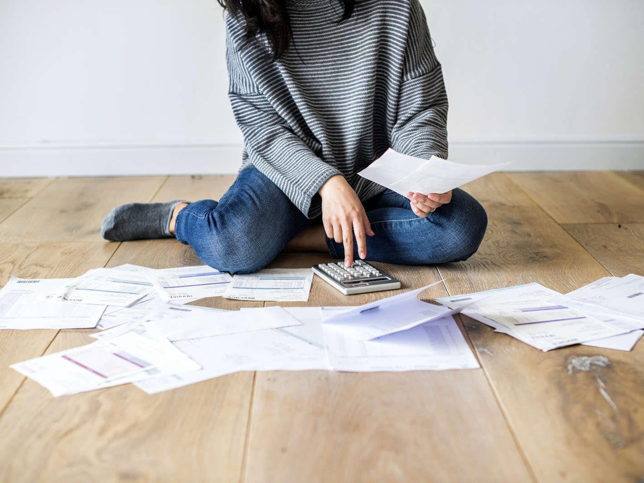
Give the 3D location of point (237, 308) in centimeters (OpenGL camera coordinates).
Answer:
(-16, -13, -102)

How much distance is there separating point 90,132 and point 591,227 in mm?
1796

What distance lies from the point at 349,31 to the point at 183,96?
103 centimetres

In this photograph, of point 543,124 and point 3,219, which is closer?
point 3,219

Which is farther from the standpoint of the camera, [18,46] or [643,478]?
[18,46]

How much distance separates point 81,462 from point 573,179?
1.94 metres

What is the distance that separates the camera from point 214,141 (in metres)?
2.09

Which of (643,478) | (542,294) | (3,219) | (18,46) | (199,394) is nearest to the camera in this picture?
(643,478)

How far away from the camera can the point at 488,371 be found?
2.65 ft

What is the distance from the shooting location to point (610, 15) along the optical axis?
6.41 ft

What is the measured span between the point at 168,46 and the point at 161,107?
0.22 meters

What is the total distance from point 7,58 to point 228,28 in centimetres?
124

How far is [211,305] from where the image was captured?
3.40 ft

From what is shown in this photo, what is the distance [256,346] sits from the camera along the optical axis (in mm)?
868

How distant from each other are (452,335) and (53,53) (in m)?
1.82

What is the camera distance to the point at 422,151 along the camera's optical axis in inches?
44.1

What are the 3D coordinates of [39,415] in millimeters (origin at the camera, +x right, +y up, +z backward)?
(-377, -232, -719)

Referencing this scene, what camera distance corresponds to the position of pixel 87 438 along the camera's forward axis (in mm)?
676

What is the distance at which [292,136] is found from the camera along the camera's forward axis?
1.22 metres

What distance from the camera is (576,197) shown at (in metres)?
1.81

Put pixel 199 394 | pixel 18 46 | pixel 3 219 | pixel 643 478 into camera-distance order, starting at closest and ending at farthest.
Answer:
pixel 643 478 < pixel 199 394 < pixel 3 219 < pixel 18 46

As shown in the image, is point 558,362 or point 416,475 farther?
point 558,362

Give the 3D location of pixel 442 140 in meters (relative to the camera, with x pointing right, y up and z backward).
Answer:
(0.27, 0.22, -1.18)
